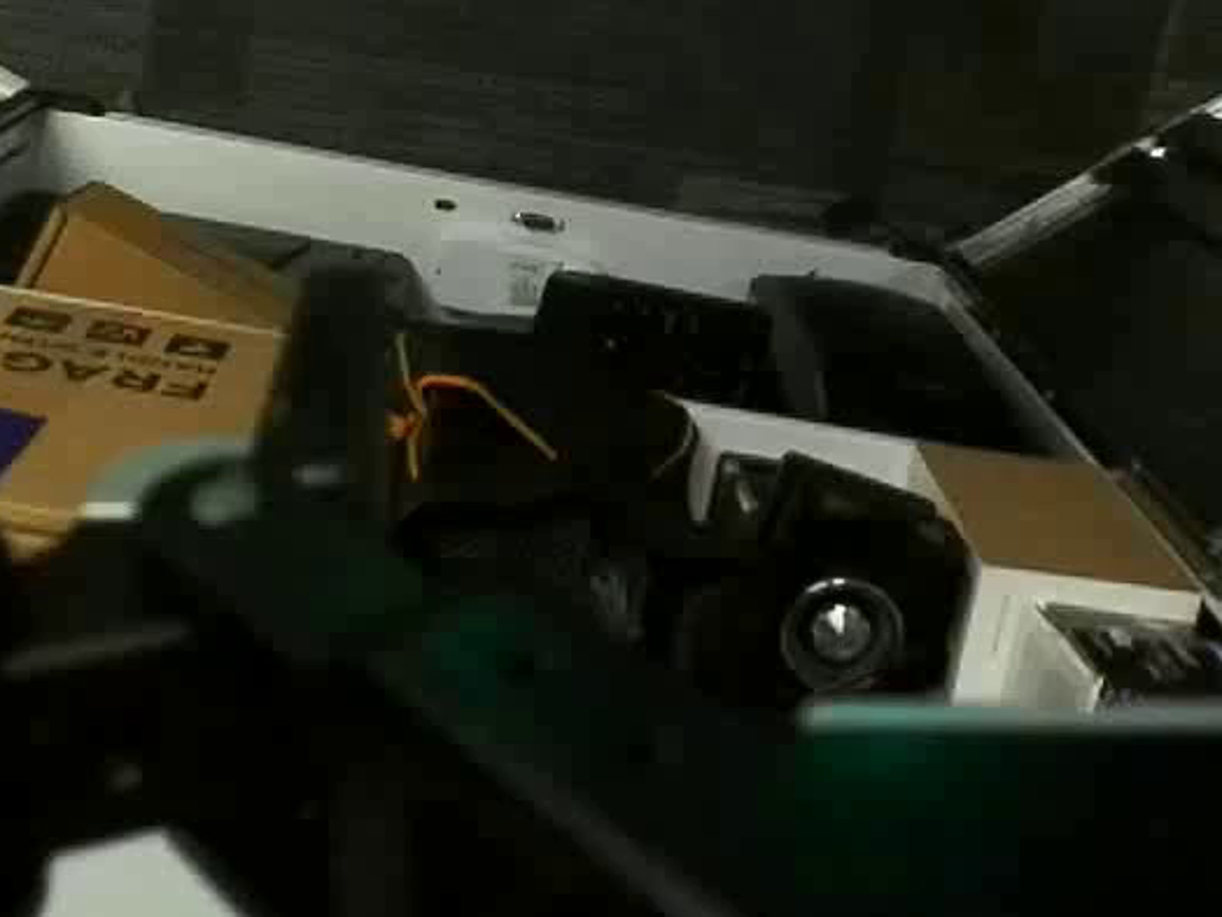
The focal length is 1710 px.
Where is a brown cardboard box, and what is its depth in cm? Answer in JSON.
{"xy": [115, 255], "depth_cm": 93.9}
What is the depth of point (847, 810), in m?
0.079
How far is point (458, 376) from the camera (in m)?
0.798
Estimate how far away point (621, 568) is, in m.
0.750
